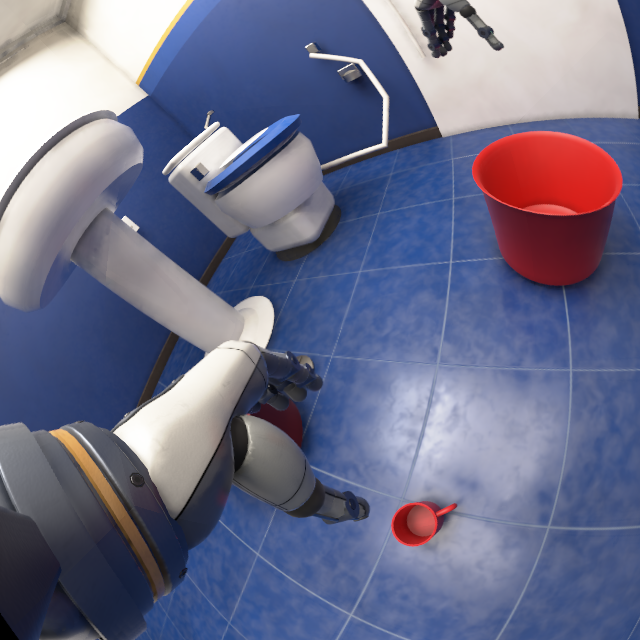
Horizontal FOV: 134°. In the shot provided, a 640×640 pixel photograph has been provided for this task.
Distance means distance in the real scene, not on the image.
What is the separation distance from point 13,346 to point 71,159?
1.273 meters

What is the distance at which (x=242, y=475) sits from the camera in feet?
0.274

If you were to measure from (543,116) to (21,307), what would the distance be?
7.106 ft

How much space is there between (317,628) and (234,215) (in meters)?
1.415

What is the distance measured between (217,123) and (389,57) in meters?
0.890

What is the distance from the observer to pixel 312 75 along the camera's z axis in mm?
1050

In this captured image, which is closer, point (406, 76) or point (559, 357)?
point (559, 357)

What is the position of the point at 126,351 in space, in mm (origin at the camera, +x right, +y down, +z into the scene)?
(-1171, 191, 1368)

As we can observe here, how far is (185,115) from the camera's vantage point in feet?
4.694

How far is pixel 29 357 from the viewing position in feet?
2.888

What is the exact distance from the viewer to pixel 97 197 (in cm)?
47.9

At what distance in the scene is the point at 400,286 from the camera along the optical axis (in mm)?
796

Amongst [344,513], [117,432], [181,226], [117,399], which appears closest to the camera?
[117,432]

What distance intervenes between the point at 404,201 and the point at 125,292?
1.093 m

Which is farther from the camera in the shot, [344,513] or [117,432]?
[344,513]

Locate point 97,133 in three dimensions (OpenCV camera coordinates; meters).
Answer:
(-0.566, -0.474, 0.416)

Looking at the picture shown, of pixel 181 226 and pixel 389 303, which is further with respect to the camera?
pixel 181 226

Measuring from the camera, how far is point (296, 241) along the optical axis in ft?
3.813

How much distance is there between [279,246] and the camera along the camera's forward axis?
4.055 feet

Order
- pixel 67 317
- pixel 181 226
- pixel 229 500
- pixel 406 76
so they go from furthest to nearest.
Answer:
pixel 181 226 > pixel 67 317 > pixel 406 76 > pixel 229 500

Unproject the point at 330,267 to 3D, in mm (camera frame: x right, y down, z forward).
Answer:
(41, -203, 1050)

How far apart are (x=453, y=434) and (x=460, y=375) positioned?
5.31 inches

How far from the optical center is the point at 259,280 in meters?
1.339
